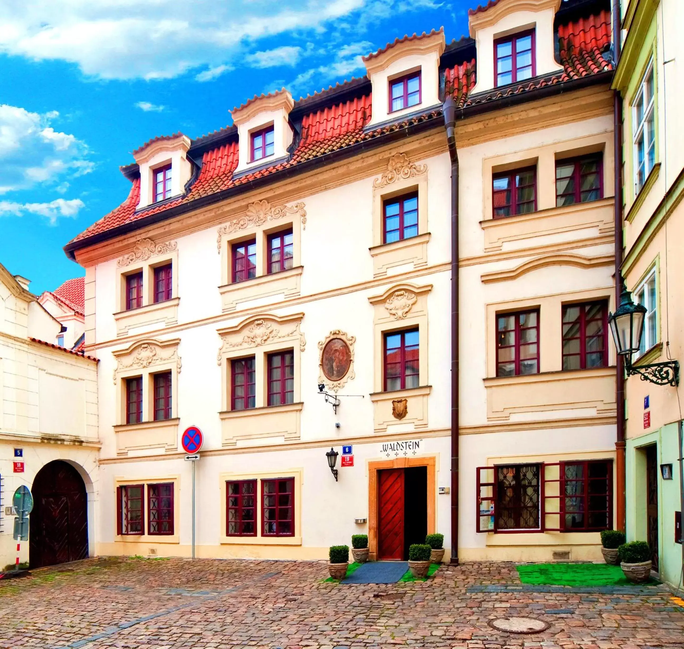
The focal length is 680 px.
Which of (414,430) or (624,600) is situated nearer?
(624,600)

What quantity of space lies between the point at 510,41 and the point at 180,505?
1425cm

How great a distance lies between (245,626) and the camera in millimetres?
9938

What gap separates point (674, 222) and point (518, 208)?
5.18 m

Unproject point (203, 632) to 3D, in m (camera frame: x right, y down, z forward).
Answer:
(-1.99, 4.42, 9.77)

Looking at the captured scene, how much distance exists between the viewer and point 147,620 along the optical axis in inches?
423

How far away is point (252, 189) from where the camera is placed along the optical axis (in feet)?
59.1

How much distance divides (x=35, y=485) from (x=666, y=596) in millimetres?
15574

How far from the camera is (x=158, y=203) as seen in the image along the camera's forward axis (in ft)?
67.3

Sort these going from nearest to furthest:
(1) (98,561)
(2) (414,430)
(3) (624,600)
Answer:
(3) (624,600) < (2) (414,430) < (1) (98,561)

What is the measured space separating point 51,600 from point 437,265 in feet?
34.1

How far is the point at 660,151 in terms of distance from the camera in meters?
10.3

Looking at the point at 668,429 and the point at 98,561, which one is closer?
the point at 668,429

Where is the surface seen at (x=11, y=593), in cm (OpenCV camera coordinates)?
(-696, 568, 1435)

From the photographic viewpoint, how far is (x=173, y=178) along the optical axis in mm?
20266

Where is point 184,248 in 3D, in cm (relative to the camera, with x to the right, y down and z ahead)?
(-450, -216, 1945)

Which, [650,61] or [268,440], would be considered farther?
[268,440]

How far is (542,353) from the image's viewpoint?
13.8m

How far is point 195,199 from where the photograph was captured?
18766mm

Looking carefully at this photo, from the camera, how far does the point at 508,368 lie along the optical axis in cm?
1423

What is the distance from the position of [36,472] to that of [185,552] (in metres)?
4.56

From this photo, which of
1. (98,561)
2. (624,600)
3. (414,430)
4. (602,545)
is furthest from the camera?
(98,561)

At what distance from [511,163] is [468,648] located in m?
10.0
